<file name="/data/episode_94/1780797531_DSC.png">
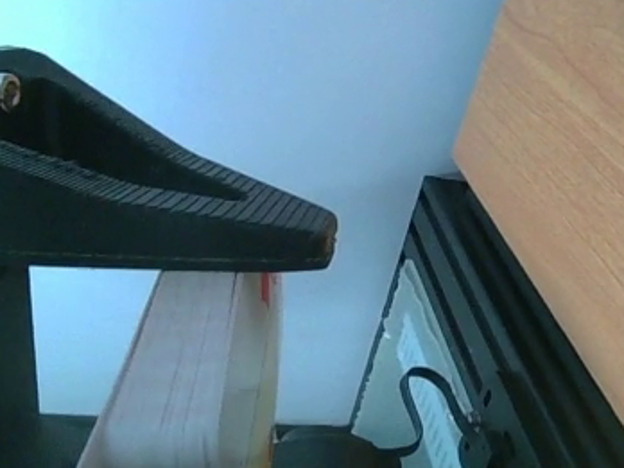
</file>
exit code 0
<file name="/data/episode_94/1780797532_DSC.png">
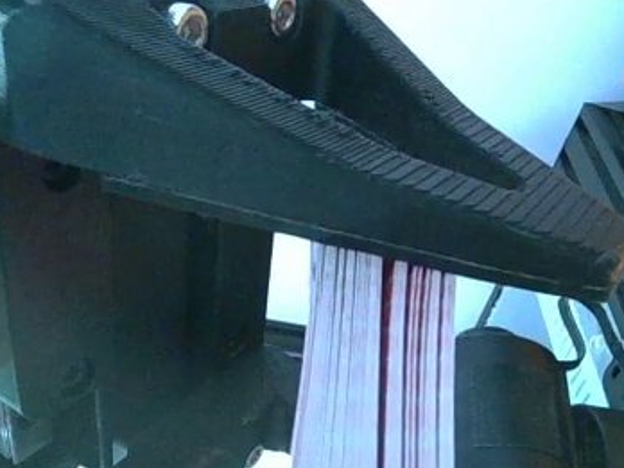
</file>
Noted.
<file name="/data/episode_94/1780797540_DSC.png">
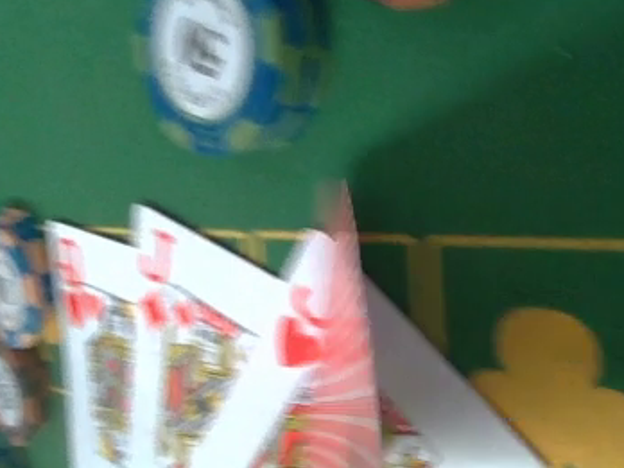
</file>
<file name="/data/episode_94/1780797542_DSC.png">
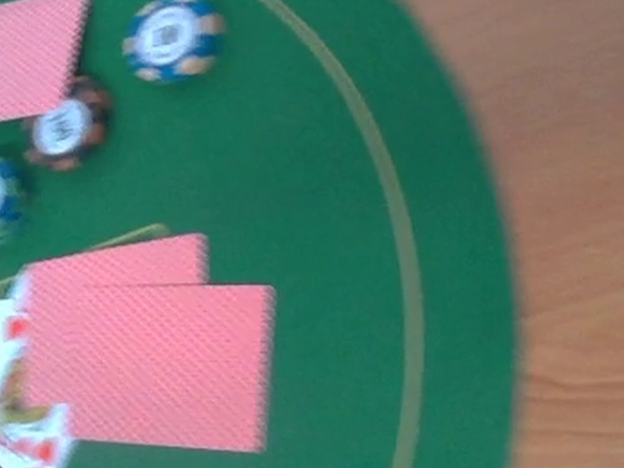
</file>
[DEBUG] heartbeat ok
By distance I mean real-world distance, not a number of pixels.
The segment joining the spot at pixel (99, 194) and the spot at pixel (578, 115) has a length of twenty centimetres.
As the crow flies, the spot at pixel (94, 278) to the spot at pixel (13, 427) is seven centimetres.
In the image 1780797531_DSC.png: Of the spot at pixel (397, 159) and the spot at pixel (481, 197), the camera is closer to the spot at pixel (481, 197).
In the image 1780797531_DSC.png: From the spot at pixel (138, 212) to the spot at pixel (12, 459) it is nine centimetres.
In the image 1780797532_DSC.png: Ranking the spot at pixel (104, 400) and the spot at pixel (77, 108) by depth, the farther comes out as the spot at pixel (104, 400).
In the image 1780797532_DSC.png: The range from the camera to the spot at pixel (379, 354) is seven centimetres.
